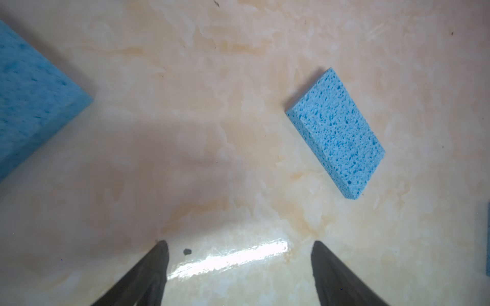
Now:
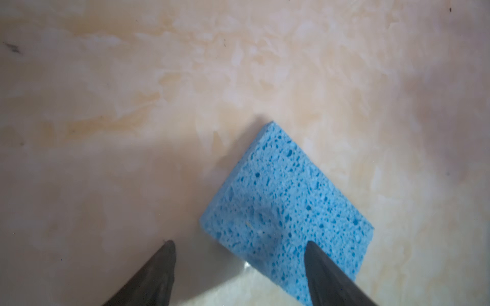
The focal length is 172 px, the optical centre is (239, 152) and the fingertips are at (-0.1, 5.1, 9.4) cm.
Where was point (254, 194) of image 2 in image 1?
[318, 102]
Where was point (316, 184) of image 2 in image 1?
[352, 110]
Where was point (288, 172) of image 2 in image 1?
[337, 98]
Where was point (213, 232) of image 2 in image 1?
[298, 113]
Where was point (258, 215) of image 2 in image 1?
[320, 114]
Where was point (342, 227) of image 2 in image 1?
[365, 142]
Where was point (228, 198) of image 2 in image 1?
[306, 99]
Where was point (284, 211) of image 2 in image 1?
[333, 118]
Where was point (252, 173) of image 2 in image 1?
[318, 90]
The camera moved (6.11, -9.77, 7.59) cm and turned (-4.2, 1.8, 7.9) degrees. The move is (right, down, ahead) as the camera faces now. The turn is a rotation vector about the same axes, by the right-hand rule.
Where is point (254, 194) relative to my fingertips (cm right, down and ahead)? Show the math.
In image 1: (318, 102)
Lens distortion: small
Corrected for the turn = (318, 102) rotated by (4.2, -1.8, -7.9) degrees = (305, 79)
Parallax in y = 79 - 194 = -115 px
Pixels from centre = 79 - 152 = -73 px
Depth = (focal length × move down - pixels from centre × move ahead) / parallax = (172 × (-9.77) - (-73) × 7.59) / (-115) = (-1680.44 - (-554.07)) / (-115) = -1126.37 / (-115) = 9.8 cm
Right of the camera = (x - centre x) × depth / focal length = (254 - 239) × 9.8 / 172 = 0.9 cm
Down from the camera = (y - centre y) × depth / focal length = (194 - 152) × 9.8 / 172 = 2.4 cm
From the fingertips = (right, down, depth) - fingertips = (0.9, 2.4, 9.8) - (-0.1, 5.1, 9.4) = (1.0, -2.7, 0.4) cm
Between the fingers? no
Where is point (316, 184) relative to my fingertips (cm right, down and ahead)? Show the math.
In image 1: (352, 110)
Lens distortion: small
Corrected for the turn = (352, 110) rotated by (4.2, -1.8, -7.9) degrees = (339, 82)
Parallax in y = 82 - 184 = -102 px
Pixels from centre = 82 - 152 = -70 px
Depth = (focal length × move down - pixels from centre × move ahead) / parallax = (172 × (-9.77) - (-70) × 7.59) / (-102) = (-1680.44 - (-531.3)) / (-102) = -1149.14 / (-102) = 11.3 cm
Right of the camera = (x - centre x) × depth / focal length = (316 - 239) × 11.3 / 172 = 5.1 cm
Down from the camera = (y - centre y) × depth / focal length = (184 - 152) × 11.3 / 172 = 2.1 cm
From the fingertips = (right, down, depth) - fingertips = (5.1, 2.1, 11.3) - (-0.1, 5.1, 9.4) = (5.2, -3.0, 1.9) cm
Between the fingers? no
